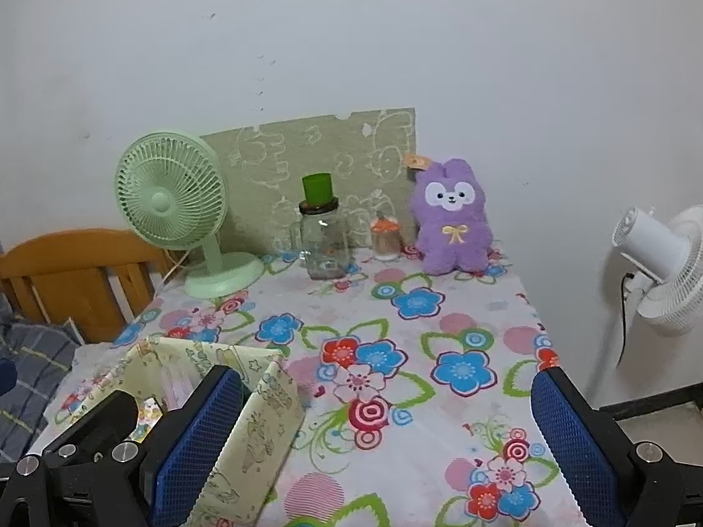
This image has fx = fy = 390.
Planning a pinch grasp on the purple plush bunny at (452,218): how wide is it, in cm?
Around 13 centimetres
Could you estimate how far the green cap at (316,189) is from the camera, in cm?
Around 65 centimetres
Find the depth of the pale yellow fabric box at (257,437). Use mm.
Around 304 millimetres
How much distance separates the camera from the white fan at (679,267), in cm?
Around 60 centimetres
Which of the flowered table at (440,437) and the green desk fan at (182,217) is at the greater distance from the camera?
The green desk fan
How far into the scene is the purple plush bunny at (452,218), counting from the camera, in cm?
Around 67 centimetres
